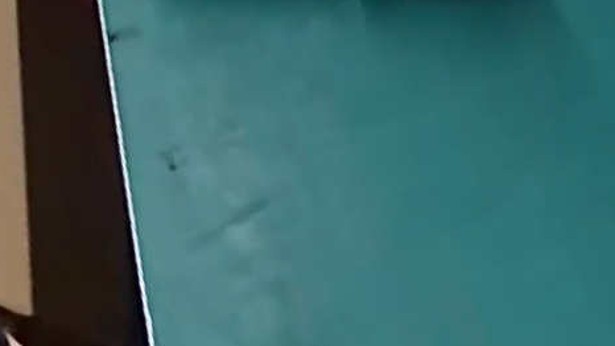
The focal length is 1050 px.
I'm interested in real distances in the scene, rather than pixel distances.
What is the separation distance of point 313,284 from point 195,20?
0.160 metres

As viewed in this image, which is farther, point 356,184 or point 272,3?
point 272,3

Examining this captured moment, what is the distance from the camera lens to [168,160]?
1.468 feet

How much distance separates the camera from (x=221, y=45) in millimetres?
497

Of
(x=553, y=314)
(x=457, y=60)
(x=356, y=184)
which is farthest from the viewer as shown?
(x=457, y=60)

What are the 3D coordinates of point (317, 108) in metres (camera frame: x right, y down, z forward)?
(0.005, -0.030, 0.484)

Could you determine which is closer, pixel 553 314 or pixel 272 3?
pixel 553 314

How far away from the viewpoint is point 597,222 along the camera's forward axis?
0.446 m

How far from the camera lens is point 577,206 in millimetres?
452

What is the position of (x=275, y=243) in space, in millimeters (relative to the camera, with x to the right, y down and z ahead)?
(-13, 29, 432)

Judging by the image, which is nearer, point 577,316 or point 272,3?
point 577,316

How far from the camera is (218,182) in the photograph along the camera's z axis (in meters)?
0.448

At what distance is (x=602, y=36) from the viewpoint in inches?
19.54

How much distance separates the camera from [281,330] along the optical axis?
1.324ft

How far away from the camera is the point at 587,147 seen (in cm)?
46.9

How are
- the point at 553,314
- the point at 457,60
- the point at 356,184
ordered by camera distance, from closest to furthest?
the point at 553,314 < the point at 356,184 < the point at 457,60

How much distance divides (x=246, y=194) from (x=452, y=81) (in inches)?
4.85

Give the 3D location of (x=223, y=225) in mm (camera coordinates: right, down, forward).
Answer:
(-35, 22, 434)

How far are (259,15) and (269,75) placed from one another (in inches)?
1.70

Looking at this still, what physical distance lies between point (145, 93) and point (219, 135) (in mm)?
44

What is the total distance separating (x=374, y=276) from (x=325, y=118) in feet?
0.301

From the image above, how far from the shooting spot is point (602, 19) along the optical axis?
19.73 inches

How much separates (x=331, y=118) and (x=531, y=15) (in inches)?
4.38
